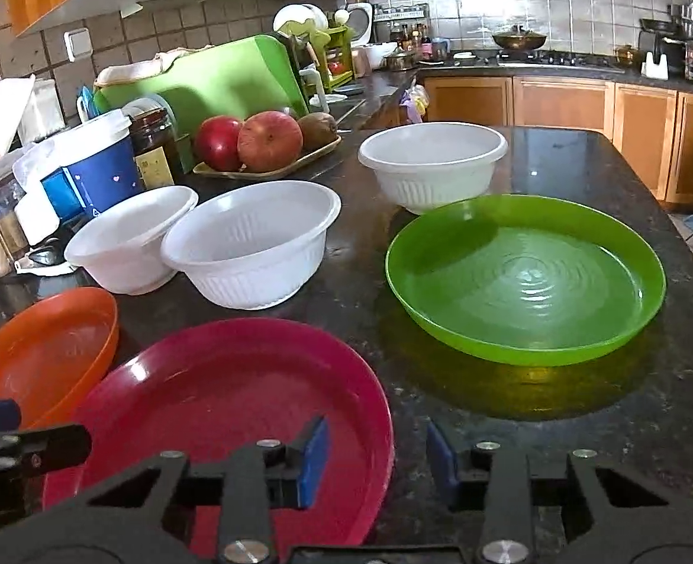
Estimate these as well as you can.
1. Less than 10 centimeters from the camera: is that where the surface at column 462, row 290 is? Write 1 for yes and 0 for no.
0
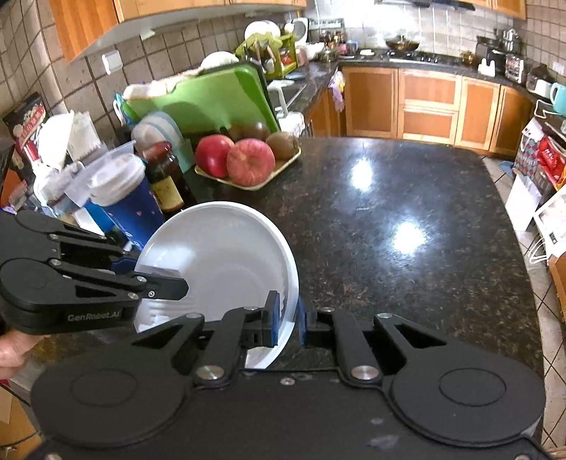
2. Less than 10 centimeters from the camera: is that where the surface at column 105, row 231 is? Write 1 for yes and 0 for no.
0
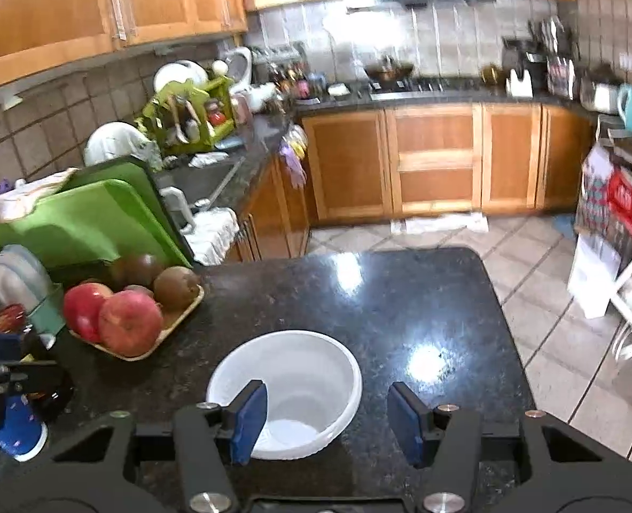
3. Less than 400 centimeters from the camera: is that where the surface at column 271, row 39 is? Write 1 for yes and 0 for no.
1
